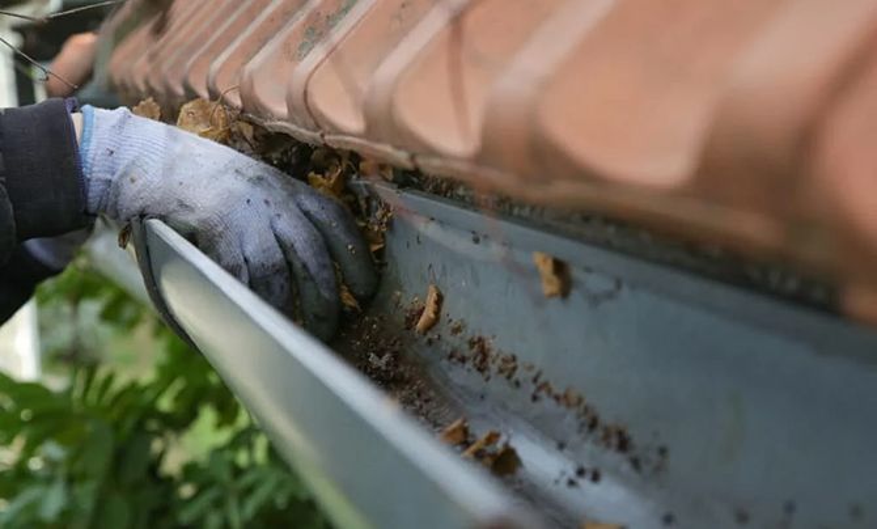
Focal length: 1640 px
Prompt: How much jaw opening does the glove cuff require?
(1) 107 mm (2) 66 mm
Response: 2

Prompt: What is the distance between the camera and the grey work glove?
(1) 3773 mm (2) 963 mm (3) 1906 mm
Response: 2

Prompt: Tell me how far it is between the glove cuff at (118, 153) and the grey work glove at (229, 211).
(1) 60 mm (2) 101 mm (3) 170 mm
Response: 2

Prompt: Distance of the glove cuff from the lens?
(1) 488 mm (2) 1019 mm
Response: 2

